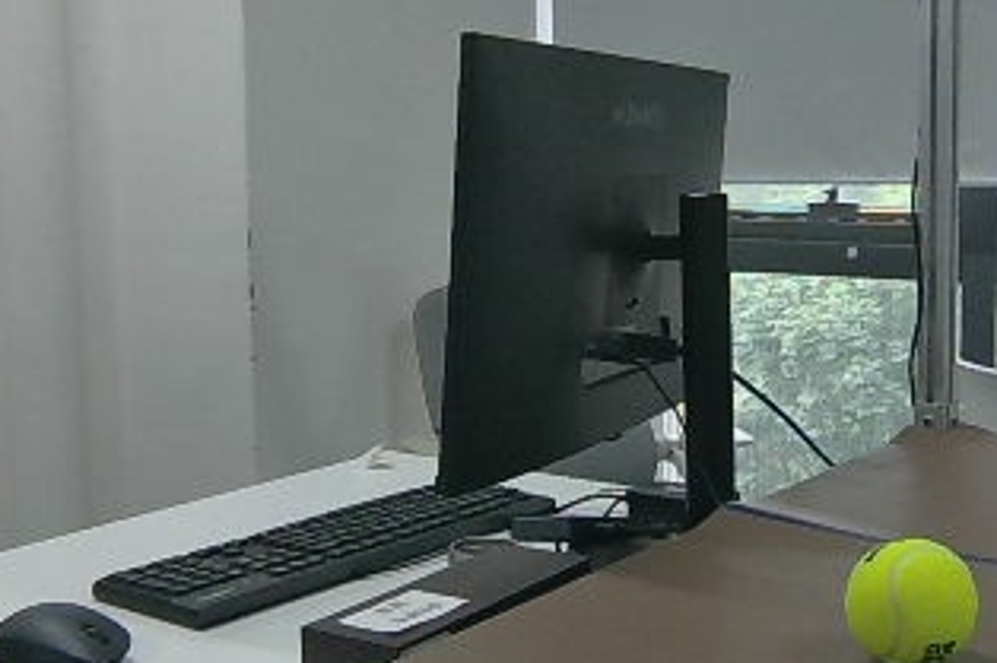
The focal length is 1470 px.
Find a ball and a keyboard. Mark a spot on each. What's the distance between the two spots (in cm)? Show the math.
Ball: pixel (912, 591), depth: about 75.5 cm
Keyboard: pixel (227, 582), depth: about 120.1 cm
Gap across the image: about 47.8 cm
Depth gap = 120.1 - 75.5 = 44.6 cm
Distance = sqrt(gap across the image^2 + depth gap^2) = sqrt(47.8^2 + 44.6^2) = 65.4 cm
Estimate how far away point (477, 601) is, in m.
0.997
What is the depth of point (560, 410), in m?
1.130
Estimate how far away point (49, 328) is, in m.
2.358
